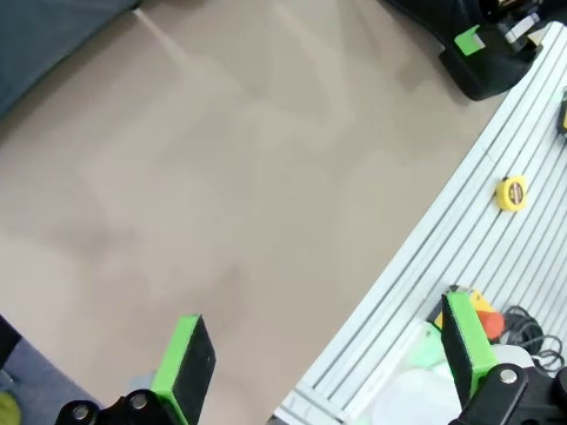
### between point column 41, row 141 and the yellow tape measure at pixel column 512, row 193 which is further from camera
yellow tape measure at pixel column 512, row 193

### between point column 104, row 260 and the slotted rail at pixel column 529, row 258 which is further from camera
slotted rail at pixel column 529, row 258

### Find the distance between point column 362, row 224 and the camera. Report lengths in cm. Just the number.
42.8

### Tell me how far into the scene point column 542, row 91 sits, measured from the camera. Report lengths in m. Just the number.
0.719

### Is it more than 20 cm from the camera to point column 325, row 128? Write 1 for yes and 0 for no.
1

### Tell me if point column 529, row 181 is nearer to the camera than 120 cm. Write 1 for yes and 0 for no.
1

